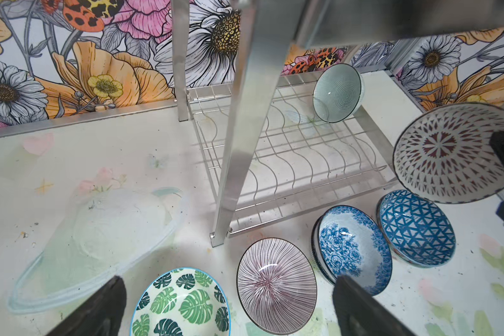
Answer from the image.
If the blue triangle bowl at (416, 228) slid sideways at a constant speed, which way, right or left, would get it out of the photo later? left
Would the blue triangle bowl at (416, 228) sit on the right once the photo is rotated through 180 degrees? no
